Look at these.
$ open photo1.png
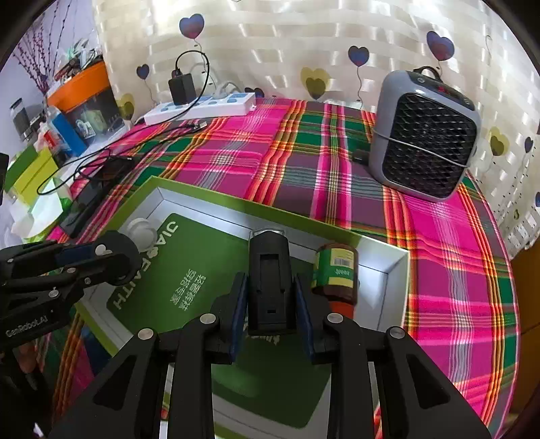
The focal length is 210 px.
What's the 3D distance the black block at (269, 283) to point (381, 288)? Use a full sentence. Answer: The Euclidean distance from the black block at (269, 283) to point (381, 288) measures 8.9 centimeters.
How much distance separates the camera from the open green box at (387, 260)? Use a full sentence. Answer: In camera coordinates, the open green box at (387, 260) has a depth of 13.2 centimeters.
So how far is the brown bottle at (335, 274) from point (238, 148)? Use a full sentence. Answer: As the crow flies, the brown bottle at (335, 274) to point (238, 148) is 21.5 centimeters.
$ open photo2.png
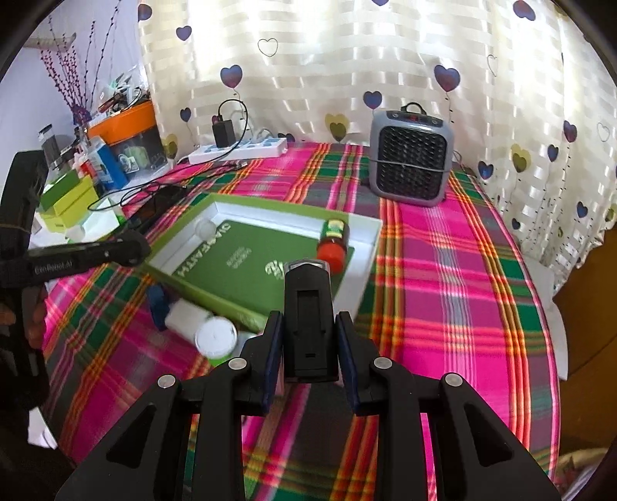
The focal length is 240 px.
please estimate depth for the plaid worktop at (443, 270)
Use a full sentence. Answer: From the look of it, the plaid worktop at (443, 270) is 23.0 centimeters from the camera.
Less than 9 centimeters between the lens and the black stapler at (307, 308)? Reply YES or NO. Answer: NO
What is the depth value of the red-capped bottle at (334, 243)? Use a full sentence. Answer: The photo places the red-capped bottle at (334, 243) at a depth of 22.7 centimeters.
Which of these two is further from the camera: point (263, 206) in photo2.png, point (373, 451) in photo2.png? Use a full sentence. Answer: Of the two, point (263, 206) in photo2.png and point (373, 451) in photo2.png, the farther is point (263, 206) in photo2.png.
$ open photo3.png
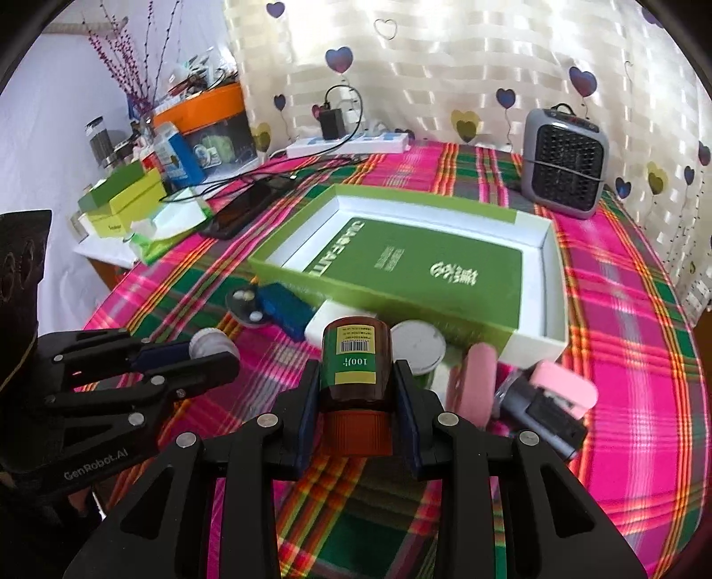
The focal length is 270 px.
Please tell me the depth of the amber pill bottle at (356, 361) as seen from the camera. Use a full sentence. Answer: From the look of it, the amber pill bottle at (356, 361) is 10.0 centimeters from the camera.
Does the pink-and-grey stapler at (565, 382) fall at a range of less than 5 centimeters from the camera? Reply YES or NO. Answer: NO
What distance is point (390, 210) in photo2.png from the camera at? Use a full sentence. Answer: Relative to the camera, point (390, 210) in photo2.png sits at a depth of 30.9 centimeters.
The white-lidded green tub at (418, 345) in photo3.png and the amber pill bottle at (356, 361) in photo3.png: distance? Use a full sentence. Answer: Measured in 3D, the distance from the white-lidded green tub at (418, 345) in photo3.png to the amber pill bottle at (356, 361) in photo3.png is 5.7 centimeters.
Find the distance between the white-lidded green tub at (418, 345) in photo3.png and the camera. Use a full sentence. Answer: The distance between the camera and the white-lidded green tub at (418, 345) in photo3.png comes out to 14.6 centimeters.
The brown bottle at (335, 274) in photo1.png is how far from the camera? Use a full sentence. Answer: Measured from the camera, the brown bottle at (335, 274) in photo1.png is 11.7 centimeters away.
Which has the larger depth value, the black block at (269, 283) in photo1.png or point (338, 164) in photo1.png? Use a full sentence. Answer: Ranking the black block at (269, 283) in photo1.png and point (338, 164) in photo1.png by depth, the farther comes out as point (338, 164) in photo1.png.
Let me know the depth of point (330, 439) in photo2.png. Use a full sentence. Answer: Along the camera's viewing axis, point (330, 439) in photo2.png is 13.0 centimeters out.
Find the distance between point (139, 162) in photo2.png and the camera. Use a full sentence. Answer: From the lens, point (139, 162) in photo2.png is about 50.8 centimeters away.
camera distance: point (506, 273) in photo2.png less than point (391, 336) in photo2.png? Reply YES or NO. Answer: NO
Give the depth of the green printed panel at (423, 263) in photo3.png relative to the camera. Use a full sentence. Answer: The z-distance from the camera to the green printed panel at (423, 263) in photo3.png is 23.2 centimeters.
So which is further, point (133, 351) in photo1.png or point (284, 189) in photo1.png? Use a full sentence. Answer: Ranking point (133, 351) in photo1.png and point (284, 189) in photo1.png by depth, the farther comes out as point (284, 189) in photo1.png.
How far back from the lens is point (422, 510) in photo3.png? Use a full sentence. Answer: The camera sees point (422, 510) in photo3.png at a depth of 10.8 centimeters.
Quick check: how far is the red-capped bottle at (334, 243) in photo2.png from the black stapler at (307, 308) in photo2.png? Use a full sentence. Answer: In the real scene, the red-capped bottle at (334, 243) in photo2.png and the black stapler at (307, 308) in photo2.png are separated by 12.0 centimeters, point to point.
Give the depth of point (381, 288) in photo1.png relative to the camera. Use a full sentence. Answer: The z-distance from the camera to point (381, 288) in photo1.png is 13.6 centimeters.
